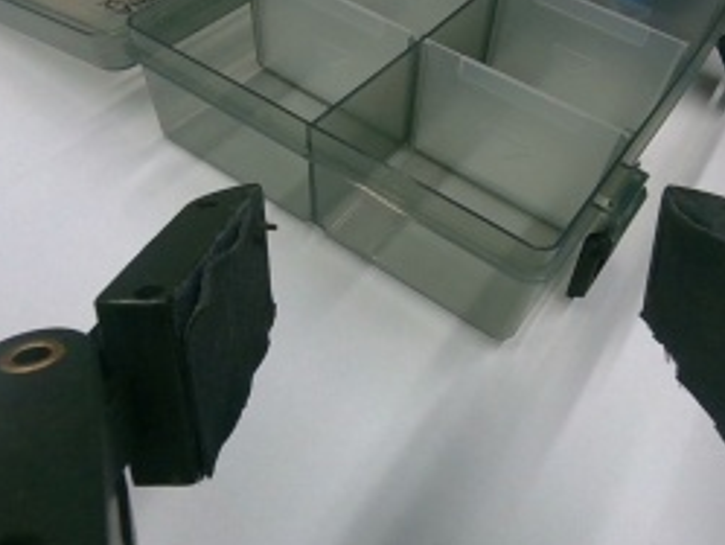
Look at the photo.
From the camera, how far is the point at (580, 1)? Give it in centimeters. about 18.8 cm
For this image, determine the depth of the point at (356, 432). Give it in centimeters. about 15.1 cm
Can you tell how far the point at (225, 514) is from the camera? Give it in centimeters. about 14.0 cm
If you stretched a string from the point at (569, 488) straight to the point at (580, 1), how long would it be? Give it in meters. about 0.142 m
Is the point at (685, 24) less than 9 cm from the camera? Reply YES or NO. NO
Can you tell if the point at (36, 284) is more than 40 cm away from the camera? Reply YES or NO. NO
